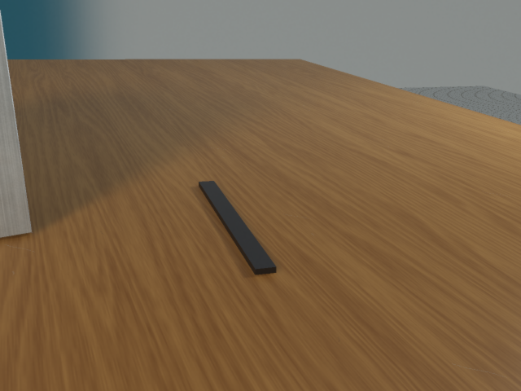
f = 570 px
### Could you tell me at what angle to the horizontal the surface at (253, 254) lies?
0°

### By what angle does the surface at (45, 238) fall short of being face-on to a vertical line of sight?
0°

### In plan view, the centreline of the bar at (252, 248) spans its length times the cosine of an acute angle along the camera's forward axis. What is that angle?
19°

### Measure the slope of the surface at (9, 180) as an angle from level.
76°

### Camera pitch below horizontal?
20°

